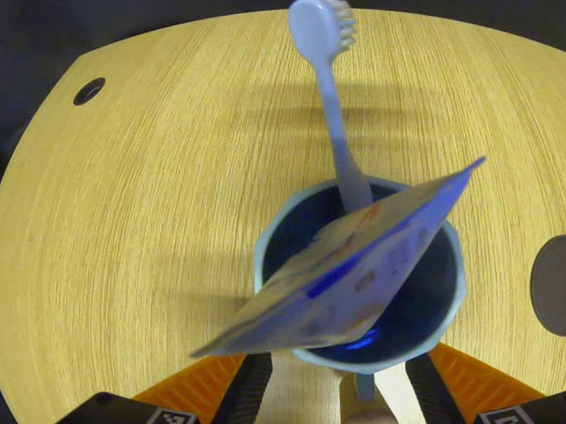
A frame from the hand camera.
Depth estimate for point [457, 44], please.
303 mm

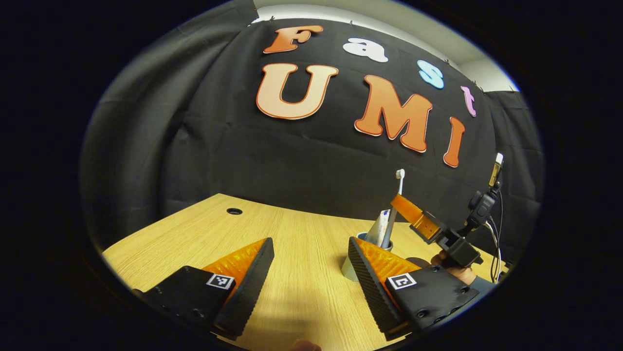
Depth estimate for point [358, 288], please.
235 mm

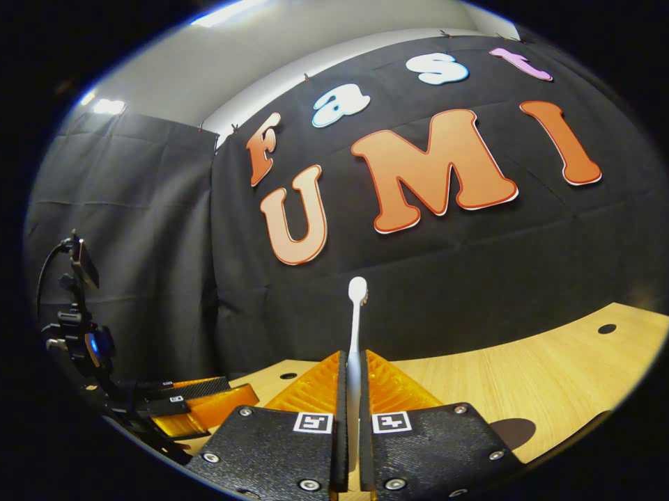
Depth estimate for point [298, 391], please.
82 mm

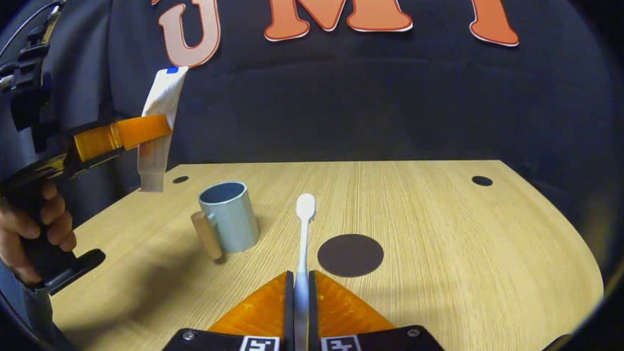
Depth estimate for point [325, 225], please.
377 mm

